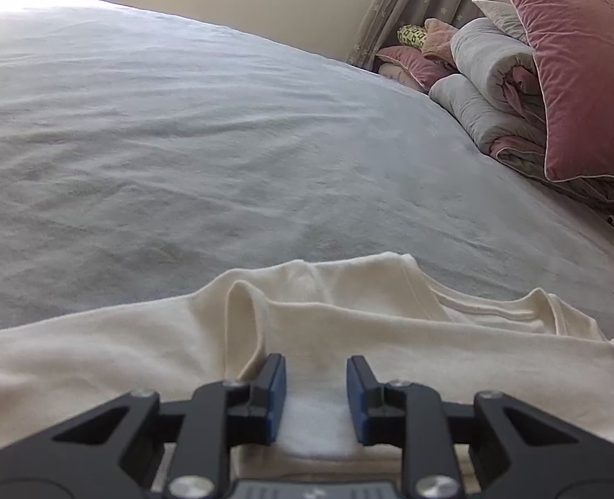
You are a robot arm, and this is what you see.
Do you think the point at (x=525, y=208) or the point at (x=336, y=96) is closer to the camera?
Of the point at (x=525, y=208) and the point at (x=336, y=96), nearest the camera position is the point at (x=525, y=208).
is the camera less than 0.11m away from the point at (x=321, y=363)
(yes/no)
no
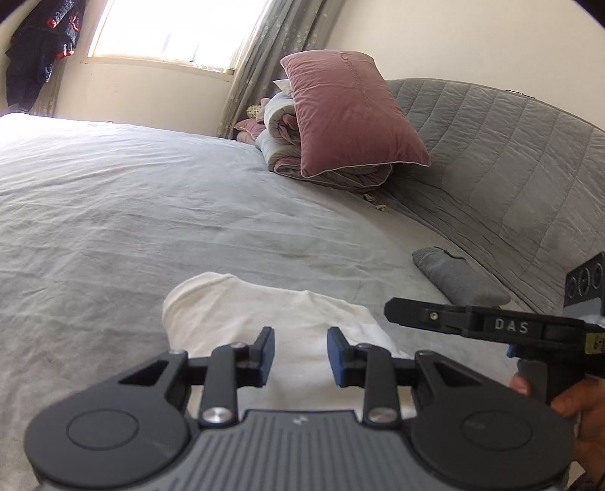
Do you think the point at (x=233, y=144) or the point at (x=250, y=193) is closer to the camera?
Of the point at (x=233, y=144) and the point at (x=250, y=193), nearest the camera position is the point at (x=250, y=193).
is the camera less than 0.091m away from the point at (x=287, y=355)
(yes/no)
no
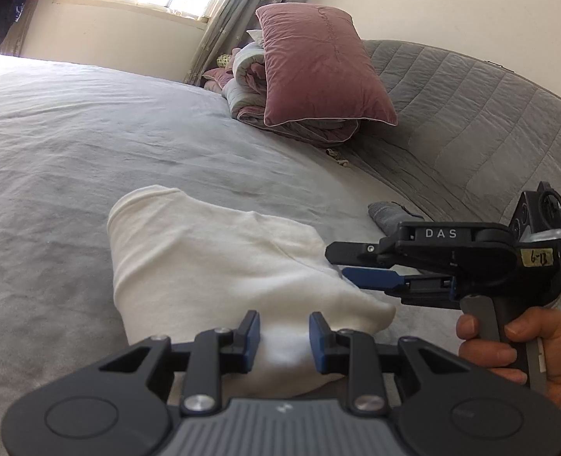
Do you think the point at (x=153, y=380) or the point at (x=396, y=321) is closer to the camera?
Of the point at (x=153, y=380) and the point at (x=396, y=321), nearest the camera position is the point at (x=153, y=380).
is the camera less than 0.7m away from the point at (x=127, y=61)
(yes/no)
no
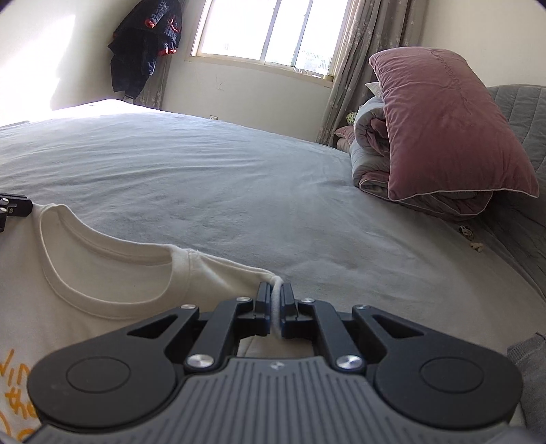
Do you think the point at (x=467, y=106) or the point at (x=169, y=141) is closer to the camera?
Of the point at (x=467, y=106) and the point at (x=169, y=141), nearest the camera position is the point at (x=467, y=106).
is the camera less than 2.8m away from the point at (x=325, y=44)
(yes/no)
yes
